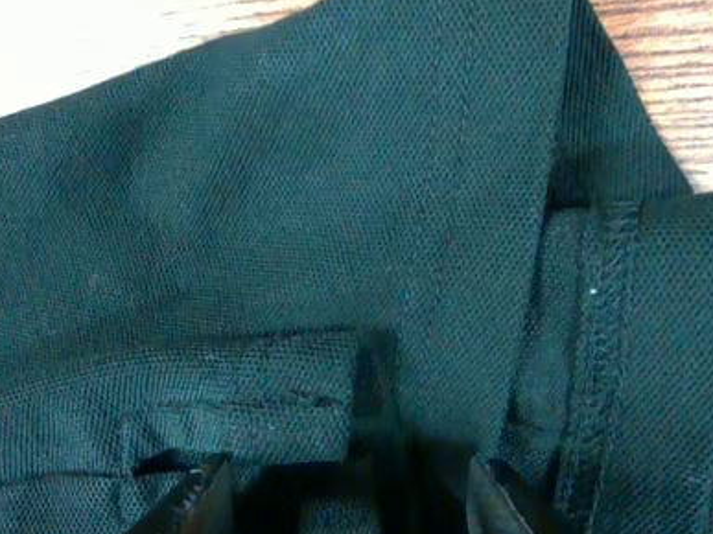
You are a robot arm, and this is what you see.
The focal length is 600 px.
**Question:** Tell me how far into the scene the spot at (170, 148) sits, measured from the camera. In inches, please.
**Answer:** 4.6 in

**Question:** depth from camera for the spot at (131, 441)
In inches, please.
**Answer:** 4.4 in

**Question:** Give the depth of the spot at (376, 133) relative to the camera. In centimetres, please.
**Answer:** 10.6 cm

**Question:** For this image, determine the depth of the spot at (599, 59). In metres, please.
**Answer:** 0.099 m

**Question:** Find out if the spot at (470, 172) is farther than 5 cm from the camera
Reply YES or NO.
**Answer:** YES

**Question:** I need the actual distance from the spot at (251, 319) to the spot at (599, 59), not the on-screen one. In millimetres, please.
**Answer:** 77 mm

